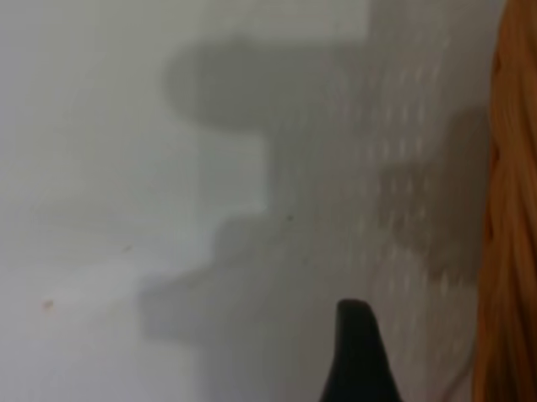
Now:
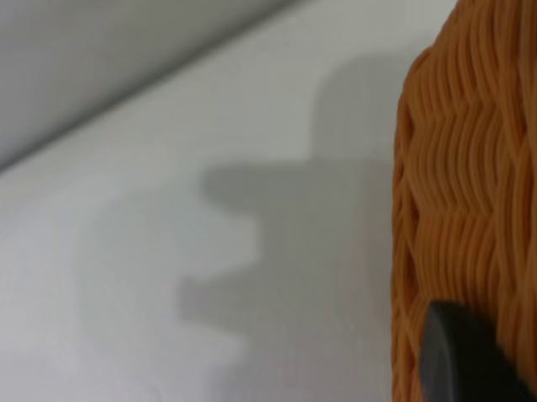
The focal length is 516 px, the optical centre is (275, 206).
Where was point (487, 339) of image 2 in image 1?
on the gripper
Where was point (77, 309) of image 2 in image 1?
out of view
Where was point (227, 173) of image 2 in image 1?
out of view
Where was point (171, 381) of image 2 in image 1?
[92, 276]
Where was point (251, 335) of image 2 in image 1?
[228, 223]
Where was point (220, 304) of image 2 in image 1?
[185, 169]
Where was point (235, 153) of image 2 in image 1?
out of view
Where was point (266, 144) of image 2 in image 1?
out of view
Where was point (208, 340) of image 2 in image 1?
[157, 221]
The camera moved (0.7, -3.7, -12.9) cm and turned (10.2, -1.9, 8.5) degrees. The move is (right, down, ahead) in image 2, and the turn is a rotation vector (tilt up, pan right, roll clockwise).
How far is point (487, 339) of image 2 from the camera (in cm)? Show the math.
Same point in image 1: it moves with the camera, so can't triangulate
Estimated depth ≈ 10.2 cm
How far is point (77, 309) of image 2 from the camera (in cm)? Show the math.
Same point in image 1: out of view, so can't triangulate
Estimated depth ≈ 33.3 cm
